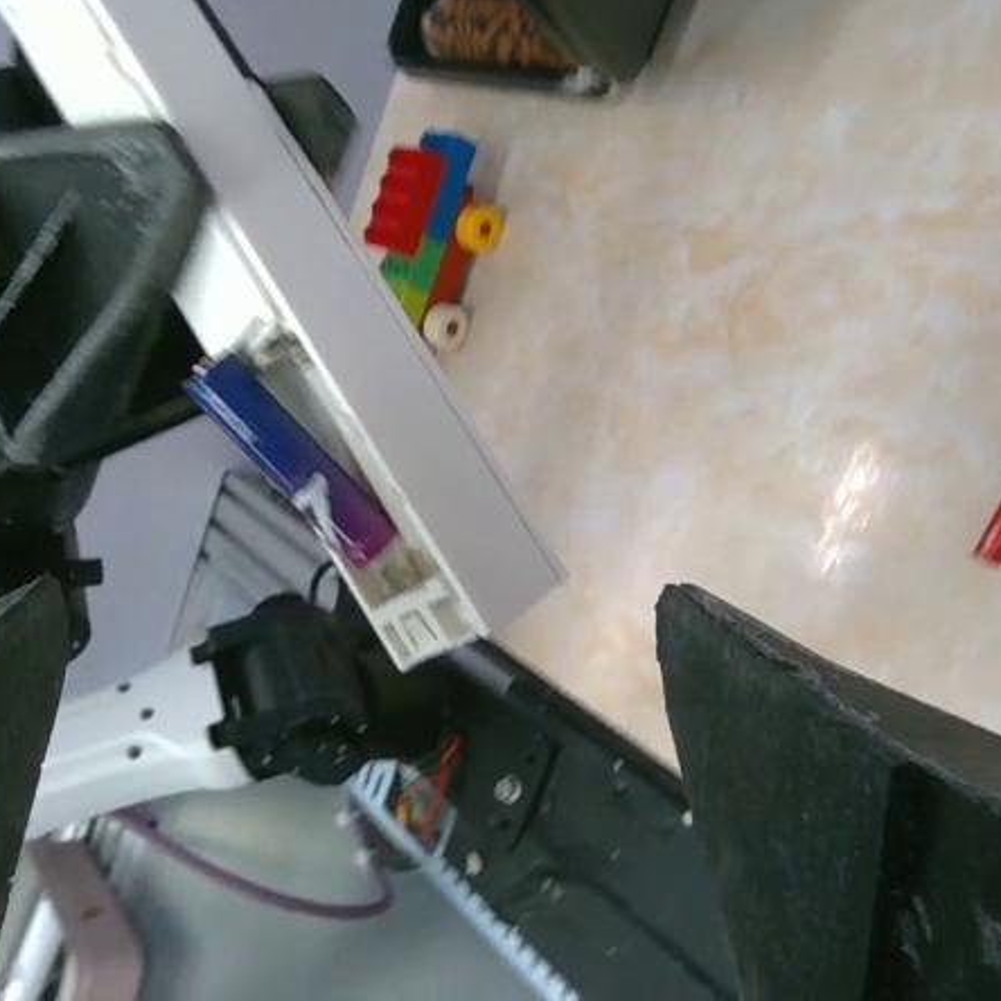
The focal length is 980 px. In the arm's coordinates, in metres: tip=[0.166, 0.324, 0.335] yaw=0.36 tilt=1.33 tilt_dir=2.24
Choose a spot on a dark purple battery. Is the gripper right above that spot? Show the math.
Dark purple battery: at (287, 443)
Where the gripper would land: (422, 609)
Gap right in the image ≈ -0.012 m
Gap up in the image ≈ 0.027 m
Image right, in the arm's axes = (cos(yaw), sin(yaw)) = (cos(0.36), sin(0.36)) = (0.936, 0.352)
Image up, in the arm's axes = (-sin(yaw), cos(yaw)) = (-0.352, 0.936)
Move = gap right · image right + gap up · image up = -0.012 · (0.936, 0.352) + 0.027 · (-0.352, 0.936) = (-0.021, 0.021) m
Target = tip + move = (0.166, 0.324) + (-0.021, 0.021) = (0.145, 0.345) m
Length of the move = √((-0.021)² + 0.021²) = 0.030 m
Lined up (within 0.02 m)? 0.030 ≥ 0.02, so no
